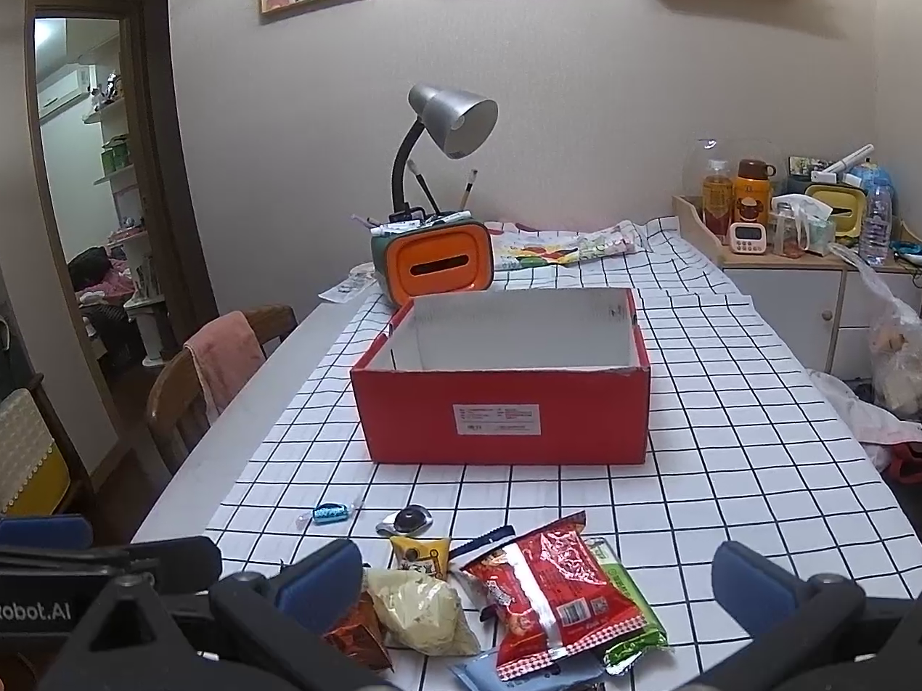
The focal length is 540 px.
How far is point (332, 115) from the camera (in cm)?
109.8
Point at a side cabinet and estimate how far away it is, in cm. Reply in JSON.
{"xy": [806, 266], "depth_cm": 99.5}
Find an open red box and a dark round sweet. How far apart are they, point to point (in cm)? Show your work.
Open red box: at (504, 418), depth ≈ 50.6 cm
Dark round sweet: at (408, 522), depth ≈ 46.8 cm
Difference in the image plane ≈ 12.5 cm
Depth difference = 50.6 − 46.8 = 3.8 cm
Total distance = √(difference in the image plane² + depth difference²) = √(12.5² + 3.8²) = 13.1 cm
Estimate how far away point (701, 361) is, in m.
0.703
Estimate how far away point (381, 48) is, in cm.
101.9
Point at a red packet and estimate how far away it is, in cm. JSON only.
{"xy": [559, 592], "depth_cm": 34.4}
